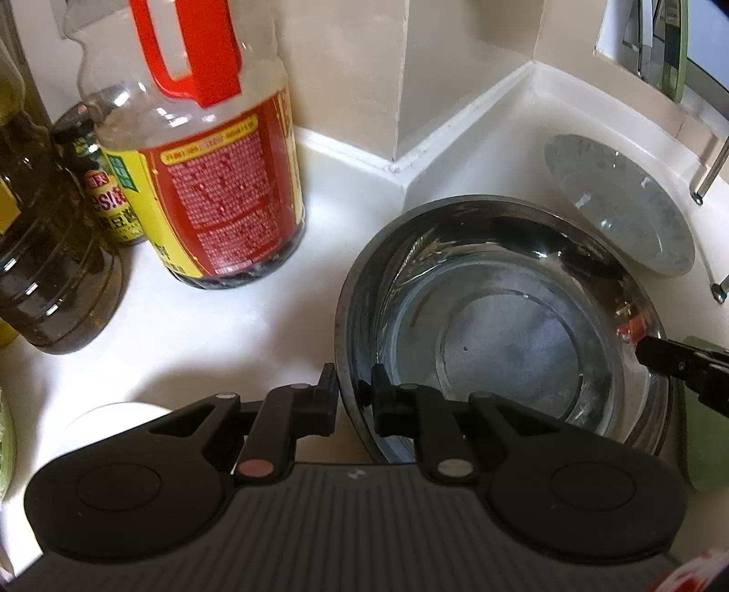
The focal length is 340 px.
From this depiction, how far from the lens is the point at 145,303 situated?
8.84 inches

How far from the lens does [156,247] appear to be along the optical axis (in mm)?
195

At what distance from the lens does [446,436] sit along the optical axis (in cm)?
7.1

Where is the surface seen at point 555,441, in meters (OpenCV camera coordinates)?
(0.045, 0.035, 0.061)

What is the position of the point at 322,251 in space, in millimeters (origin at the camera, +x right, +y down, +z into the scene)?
(-23, -26, 249)

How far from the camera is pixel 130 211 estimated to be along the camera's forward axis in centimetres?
23.0

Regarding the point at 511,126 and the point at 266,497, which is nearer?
the point at 266,497

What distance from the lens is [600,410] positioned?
145mm

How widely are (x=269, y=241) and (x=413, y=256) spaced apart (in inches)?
3.43

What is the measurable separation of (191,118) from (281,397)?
124 mm

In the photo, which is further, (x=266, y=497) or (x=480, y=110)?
(x=480, y=110)

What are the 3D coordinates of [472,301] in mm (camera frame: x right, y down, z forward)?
(70, 9, 195)

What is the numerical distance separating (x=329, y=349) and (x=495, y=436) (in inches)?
5.68

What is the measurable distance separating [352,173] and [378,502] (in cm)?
20.5

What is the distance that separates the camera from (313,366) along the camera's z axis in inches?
7.85

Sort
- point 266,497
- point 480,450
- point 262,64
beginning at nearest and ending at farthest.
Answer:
point 266,497 < point 480,450 < point 262,64

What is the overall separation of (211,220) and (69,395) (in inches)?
7.08

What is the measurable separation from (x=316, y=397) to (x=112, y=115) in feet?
0.551

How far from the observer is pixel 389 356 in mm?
174

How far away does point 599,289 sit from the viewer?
0.178m

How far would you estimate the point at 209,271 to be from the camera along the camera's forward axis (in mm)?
200

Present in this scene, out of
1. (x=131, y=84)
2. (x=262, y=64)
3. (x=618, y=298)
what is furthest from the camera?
(x=618, y=298)

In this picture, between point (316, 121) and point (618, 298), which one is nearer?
point (618, 298)
